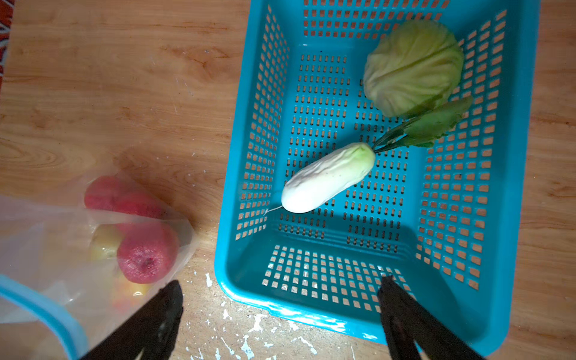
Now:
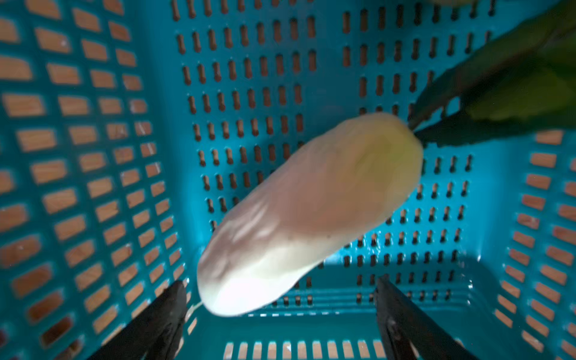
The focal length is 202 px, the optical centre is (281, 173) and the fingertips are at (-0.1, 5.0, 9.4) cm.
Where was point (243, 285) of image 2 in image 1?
[306, 188]
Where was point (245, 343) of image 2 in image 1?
[285, 247]
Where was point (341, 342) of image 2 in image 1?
[335, 257]
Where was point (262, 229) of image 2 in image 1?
[316, 170]
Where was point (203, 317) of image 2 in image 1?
[268, 227]
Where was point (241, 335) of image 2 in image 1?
[284, 243]
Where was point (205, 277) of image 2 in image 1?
[289, 186]
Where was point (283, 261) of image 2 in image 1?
[322, 181]
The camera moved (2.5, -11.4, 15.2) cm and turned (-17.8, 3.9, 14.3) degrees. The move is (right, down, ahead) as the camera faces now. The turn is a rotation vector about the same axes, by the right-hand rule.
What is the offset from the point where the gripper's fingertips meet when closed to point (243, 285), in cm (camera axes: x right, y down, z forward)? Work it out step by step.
In image 1: (306, 188)
Lens distortion: small
Without the rotation = (306, 188) rotated by (17.8, -3.9, -14.3) degrees = (288, 120)
Parallax in y = 120 - 285 = -165 px
Pixels from centre = 120 - 173 = -53 px
Depth = (focal length · move down - pixels from centre · move ahead) / parallax = (202 · (-11.4) - (-53) · 15.2) / (-165) = (-2302.8 - (-805.6)) / (-165) = -1497.2 / (-165) = 9.1 cm
Right of the camera ≈ -1.7 cm
Down from the camera ≈ 4.7 cm
Offset = (right, down, depth) - fingertips = (-1.7, 4.7, 9.1) - (-0.1, 5.0, 9.4) = (-1.6, -0.3, -0.3) cm
Between the fingers? yes
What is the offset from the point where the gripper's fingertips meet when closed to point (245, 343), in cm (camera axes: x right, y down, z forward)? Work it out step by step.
In image 1: (285, 247)
Lens distortion: small
Without the rotation = (285, 247) rotated by (17.8, -3.9, -14.3) degrees = (281, 180)
Parallax in y = 180 - 343 = -163 px
Pixels from centre = 180 - 173 = 7 px
Depth = (focal length · move down - pixels from centre · move ahead) / parallax = (202 · (-11.4) - 7 · 15.2) / (-163) = (-2302.8 - 106.4) / (-163) = -2409.2 / (-163) = 14.8 cm
Right of the camera ≈ -2.6 cm
Down from the camera ≈ 11.7 cm
Offset = (right, down, depth) - fingertips = (-2.6, 11.7, 14.8) - (-0.1, 5.0, 9.4) = (-2.5, 6.7, 5.4) cm
Between the fingers? no
